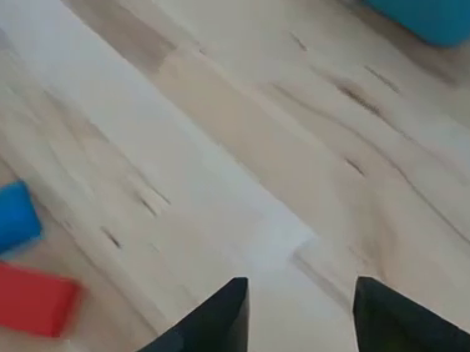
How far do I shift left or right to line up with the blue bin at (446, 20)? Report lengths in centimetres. 9.3 cm right
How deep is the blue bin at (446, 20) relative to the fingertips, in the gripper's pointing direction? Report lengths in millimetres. 161 mm
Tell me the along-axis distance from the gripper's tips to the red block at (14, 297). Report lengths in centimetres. 8.4 cm
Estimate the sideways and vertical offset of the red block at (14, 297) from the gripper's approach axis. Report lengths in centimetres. 14.0 cm left and 5.0 cm down
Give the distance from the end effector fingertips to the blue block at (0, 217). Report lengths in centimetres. 19.3 cm
